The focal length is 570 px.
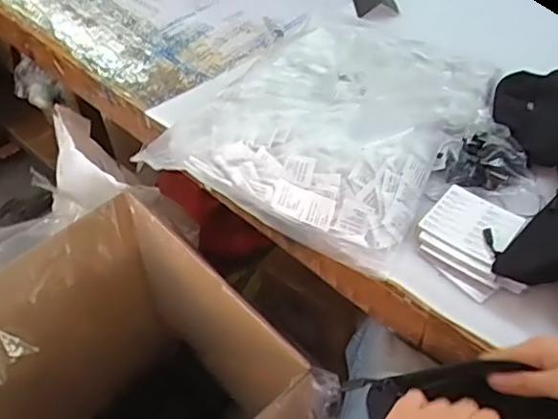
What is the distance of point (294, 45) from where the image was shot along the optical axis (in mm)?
919

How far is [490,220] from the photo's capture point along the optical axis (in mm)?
719

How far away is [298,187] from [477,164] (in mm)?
259

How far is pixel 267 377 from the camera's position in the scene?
2.948 feet

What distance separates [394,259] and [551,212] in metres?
0.21

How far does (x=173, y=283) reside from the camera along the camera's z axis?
103.0cm

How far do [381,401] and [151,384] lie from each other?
0.90m

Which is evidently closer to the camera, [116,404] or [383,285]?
[383,285]

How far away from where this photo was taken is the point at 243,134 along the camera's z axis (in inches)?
29.89

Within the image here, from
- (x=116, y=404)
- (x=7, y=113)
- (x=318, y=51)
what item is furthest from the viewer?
(x=7, y=113)

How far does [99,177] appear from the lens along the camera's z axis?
3.449 ft

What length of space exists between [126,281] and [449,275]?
0.62m

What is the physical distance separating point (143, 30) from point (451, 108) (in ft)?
1.89

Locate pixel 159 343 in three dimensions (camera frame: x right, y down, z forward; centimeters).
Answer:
(-25.2, 28.3, 119.6)

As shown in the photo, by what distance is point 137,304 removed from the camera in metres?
1.13

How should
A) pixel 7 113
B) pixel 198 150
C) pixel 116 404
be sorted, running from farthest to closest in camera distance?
pixel 7 113, pixel 116 404, pixel 198 150

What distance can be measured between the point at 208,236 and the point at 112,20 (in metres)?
0.50

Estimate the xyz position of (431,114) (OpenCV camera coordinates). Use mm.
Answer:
(225, -139, 834)

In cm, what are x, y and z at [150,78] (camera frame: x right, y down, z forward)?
(-21.6, -22.0, 95.1)

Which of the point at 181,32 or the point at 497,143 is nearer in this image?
the point at 497,143

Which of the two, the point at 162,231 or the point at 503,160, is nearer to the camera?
the point at 503,160

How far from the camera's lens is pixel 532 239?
2.251 feet

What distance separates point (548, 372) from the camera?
43.0cm
